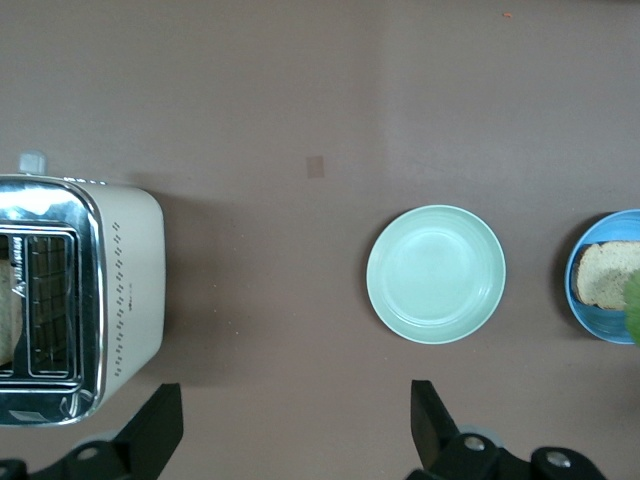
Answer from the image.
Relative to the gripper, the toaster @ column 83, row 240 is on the left.
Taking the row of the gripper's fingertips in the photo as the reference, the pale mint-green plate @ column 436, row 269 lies above it.
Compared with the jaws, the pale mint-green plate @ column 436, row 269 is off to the right.
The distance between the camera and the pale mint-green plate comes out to 22.0 in.
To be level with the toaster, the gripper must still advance 8.1 in.
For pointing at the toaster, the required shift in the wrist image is up.
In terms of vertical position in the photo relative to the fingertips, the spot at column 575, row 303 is further up.
